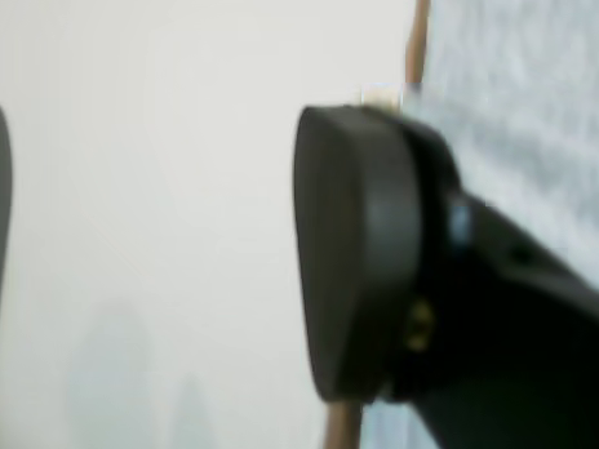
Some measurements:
Could you estimate how far the spot at [523, 379] is from the camera?
Options: 17.3 centimetres | 7.9 centimetres | 37.8 centimetres | 3.6 centimetres
Answer:
7.9 centimetres
From this vantage point, how far off is the spot at [580, 165]?
Options: 22.8 centimetres | 37.7 centimetres
Answer:
22.8 centimetres
How far apart are the spot at [523, 379] and the spot at [531, 183] in real space, point to point?
Options: 15.6 centimetres | 31.7 centimetres
Answer:
15.6 centimetres
Need depth of the spot at [26, 342] from the camera.
Options: 22.4 centimetres | 8.7 centimetres | 14.0 centimetres | 36.1 centimetres
Answer:
22.4 centimetres
The spot at [573, 49] — depth?
Options: 12.9 centimetres | 24.1 centimetres
Answer:
24.1 centimetres
From the camera's viewpoint, is the spot at [400, 239] closer in than the spot at [280, 407]?
Options: No | Yes
Answer:
Yes
Quick sanity check: the spot at [531, 183] more than 42 centimetres out from the camera?
Options: Yes | No
Answer:
No
